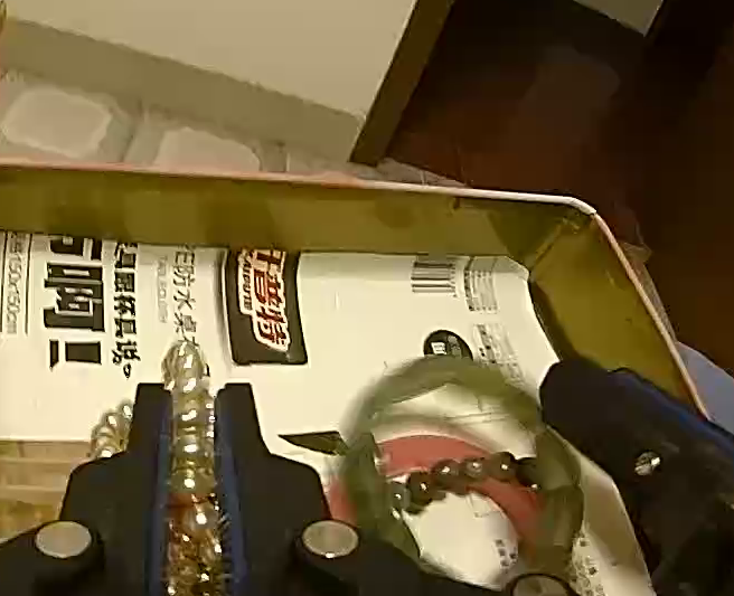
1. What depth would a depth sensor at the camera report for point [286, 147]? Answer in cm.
137.8
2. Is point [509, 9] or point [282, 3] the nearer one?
point [282, 3]
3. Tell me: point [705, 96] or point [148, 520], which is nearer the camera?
point [148, 520]
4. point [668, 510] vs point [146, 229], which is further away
point [146, 229]
